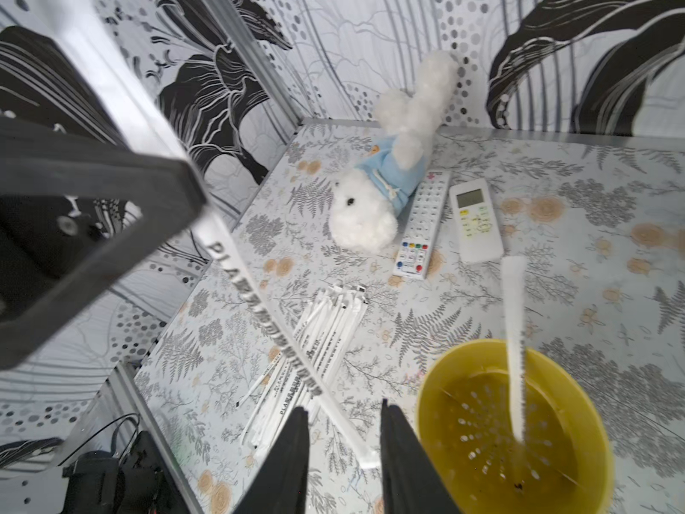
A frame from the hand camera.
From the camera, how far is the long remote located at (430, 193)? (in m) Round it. 0.46 meters
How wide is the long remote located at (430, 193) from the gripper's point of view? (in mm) 48 millimeters
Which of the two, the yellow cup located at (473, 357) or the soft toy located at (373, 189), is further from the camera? the soft toy
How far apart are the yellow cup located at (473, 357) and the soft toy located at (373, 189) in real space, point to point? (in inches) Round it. 10 inches
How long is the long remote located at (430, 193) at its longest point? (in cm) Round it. 18 centimeters
